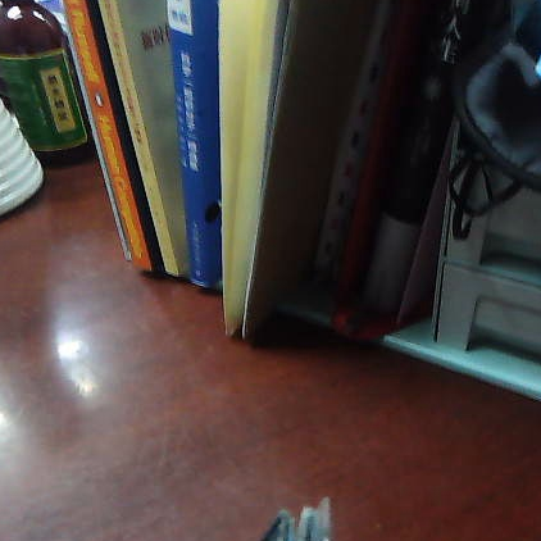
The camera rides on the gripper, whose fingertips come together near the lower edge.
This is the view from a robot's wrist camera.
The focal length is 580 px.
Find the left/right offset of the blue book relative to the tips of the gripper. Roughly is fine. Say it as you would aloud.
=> eight centimetres left
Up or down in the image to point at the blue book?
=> up
